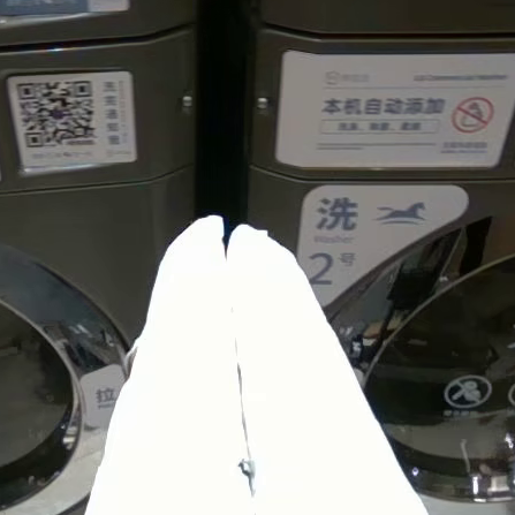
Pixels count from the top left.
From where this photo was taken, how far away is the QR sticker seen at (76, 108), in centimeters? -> ~63.9cm
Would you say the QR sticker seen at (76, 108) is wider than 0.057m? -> yes
